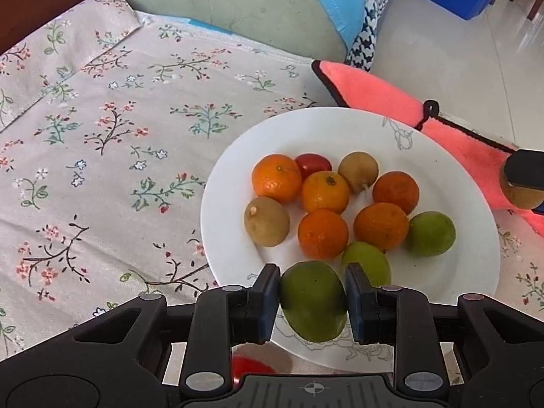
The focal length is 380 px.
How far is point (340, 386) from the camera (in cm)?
6.0
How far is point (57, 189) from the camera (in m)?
0.213
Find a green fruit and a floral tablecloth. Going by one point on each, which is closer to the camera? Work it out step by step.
Green fruit: pixel (313, 299), depth: about 13.3 cm
Floral tablecloth: pixel (64, 147), depth: about 23.7 cm
Depths: 13.3 < 23.7
Answer: green fruit
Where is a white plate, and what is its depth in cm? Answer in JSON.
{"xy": [461, 271], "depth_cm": 23.2}
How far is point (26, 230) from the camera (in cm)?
18.8
